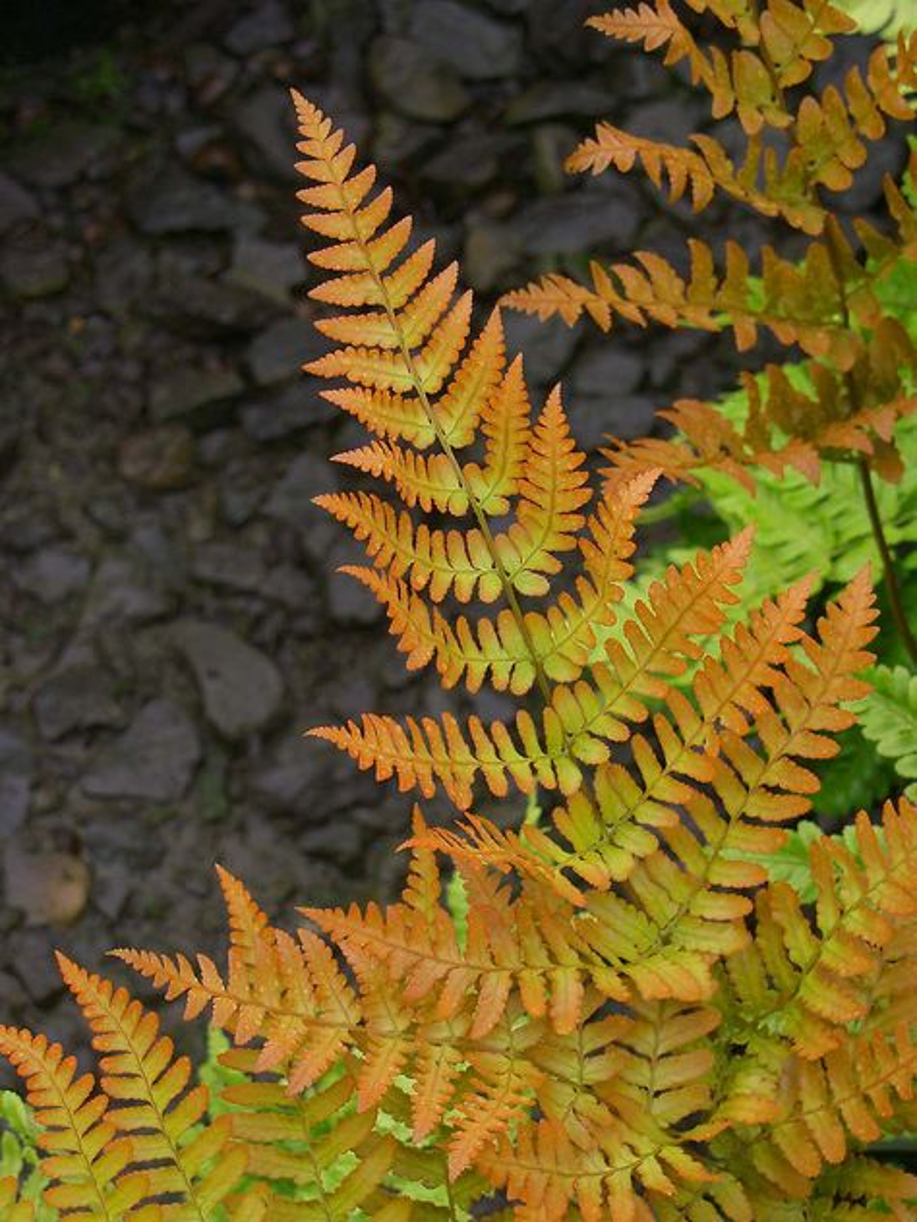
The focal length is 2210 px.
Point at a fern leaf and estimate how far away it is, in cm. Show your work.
Pixel: (155, 1097)
Edges: (62, 956), (215, 1207)
Size in pixels = sqrt((215 - 62)^2 + (1207 - 956)^2) = 294 px
Actual size: about 9.5 cm
Distance from the camera = focal length * actual size / size in pixels = 2210 * 9.5 / 294 = 71.4 cm
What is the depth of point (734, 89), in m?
0.87
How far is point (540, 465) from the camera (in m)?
0.71
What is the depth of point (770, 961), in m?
0.73
